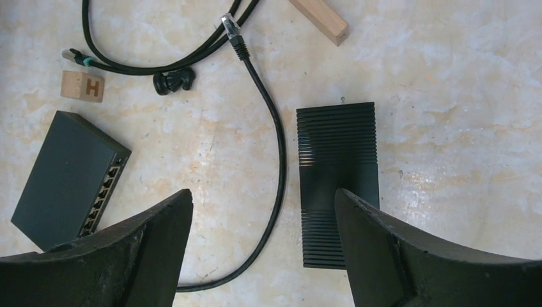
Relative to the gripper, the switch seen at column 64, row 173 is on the left.
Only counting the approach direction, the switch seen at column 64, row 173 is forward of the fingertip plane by 111 millimeters.
